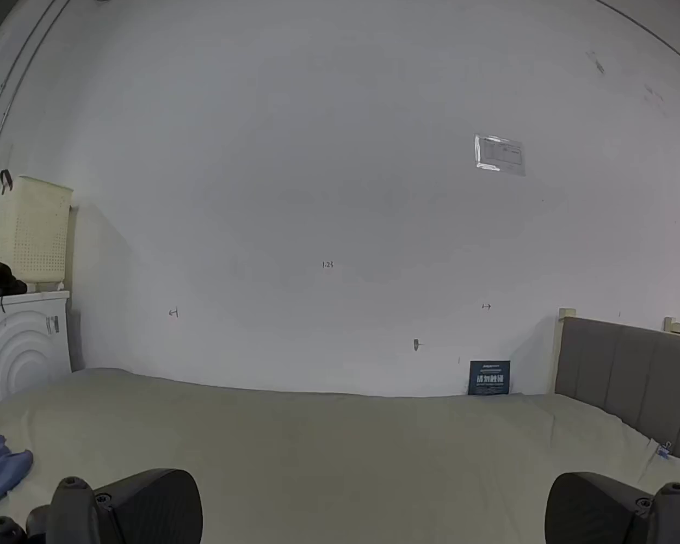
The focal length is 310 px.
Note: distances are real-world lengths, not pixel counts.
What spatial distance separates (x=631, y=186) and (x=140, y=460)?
7.053ft

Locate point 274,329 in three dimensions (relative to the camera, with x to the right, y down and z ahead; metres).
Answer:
(-0.246, 0.211, 1.132)

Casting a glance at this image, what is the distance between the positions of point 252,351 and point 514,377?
104.9 cm

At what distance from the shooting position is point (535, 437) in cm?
59.2

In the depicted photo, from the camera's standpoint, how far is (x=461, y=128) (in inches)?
44.81

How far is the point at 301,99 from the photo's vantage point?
119.1 centimetres

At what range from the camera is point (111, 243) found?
122.2 cm

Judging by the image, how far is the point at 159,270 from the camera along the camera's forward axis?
3.901 feet

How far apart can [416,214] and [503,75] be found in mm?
850

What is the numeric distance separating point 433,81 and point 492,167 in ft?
1.50

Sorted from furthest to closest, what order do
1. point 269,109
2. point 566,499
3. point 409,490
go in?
point 269,109 > point 409,490 > point 566,499

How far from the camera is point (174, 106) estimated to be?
1239mm

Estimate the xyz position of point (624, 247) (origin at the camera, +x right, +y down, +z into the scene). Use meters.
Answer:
(1.325, -0.181, 1.047)

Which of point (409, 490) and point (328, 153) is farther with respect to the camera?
point (328, 153)

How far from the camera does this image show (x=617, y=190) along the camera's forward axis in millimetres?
1067

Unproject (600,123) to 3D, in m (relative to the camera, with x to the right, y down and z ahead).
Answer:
(1.269, -0.838, 1.089)

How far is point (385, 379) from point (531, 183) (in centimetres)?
100.9

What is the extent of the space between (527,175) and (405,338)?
856 mm

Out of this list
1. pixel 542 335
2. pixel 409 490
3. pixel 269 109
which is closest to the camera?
pixel 409 490

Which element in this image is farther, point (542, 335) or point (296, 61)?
point (296, 61)

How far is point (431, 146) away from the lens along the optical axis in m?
1.14

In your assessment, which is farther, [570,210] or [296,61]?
[296,61]

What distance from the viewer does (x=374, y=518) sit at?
38.1cm
